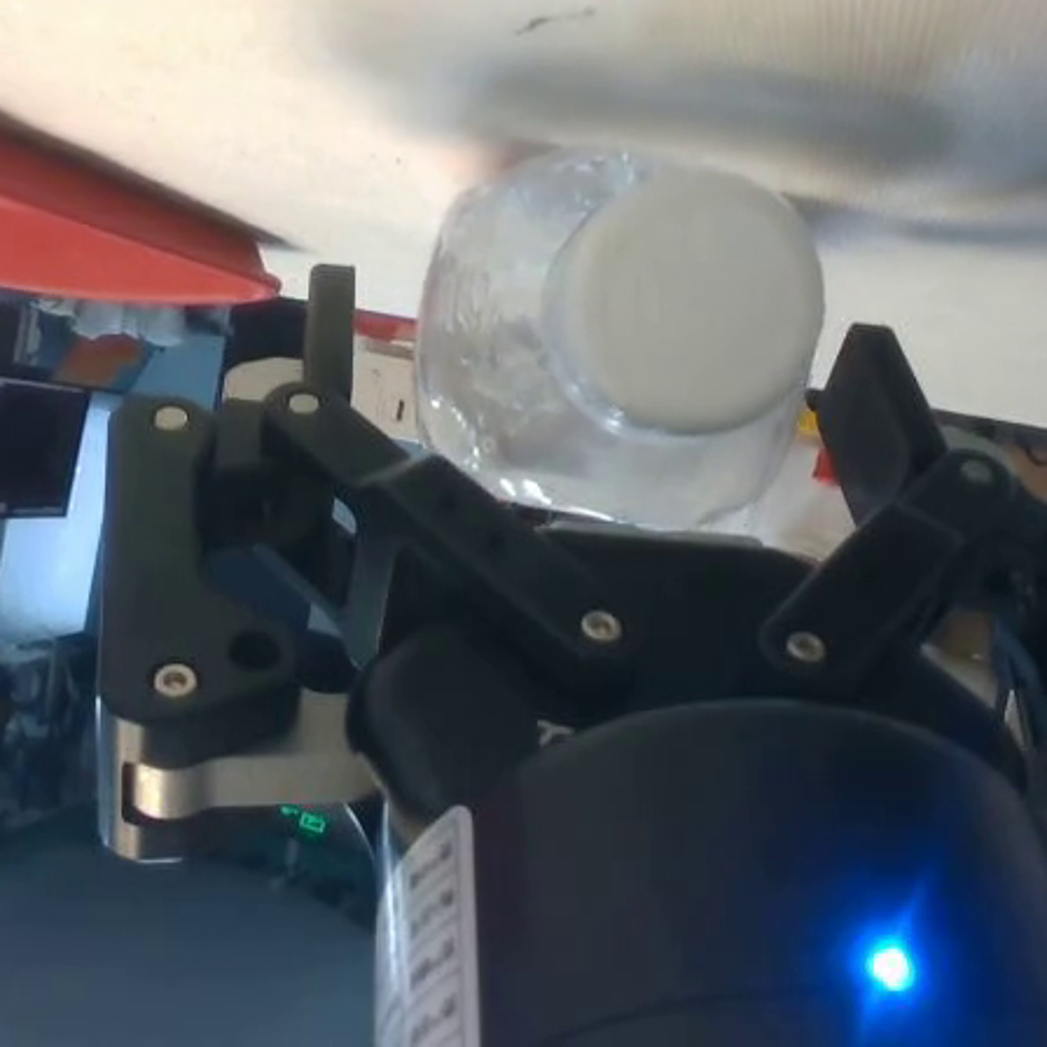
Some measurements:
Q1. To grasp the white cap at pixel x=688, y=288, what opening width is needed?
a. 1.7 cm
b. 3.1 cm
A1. b

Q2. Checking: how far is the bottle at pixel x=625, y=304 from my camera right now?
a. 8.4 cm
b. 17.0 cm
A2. b

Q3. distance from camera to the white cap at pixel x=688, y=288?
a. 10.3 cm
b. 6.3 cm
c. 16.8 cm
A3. c

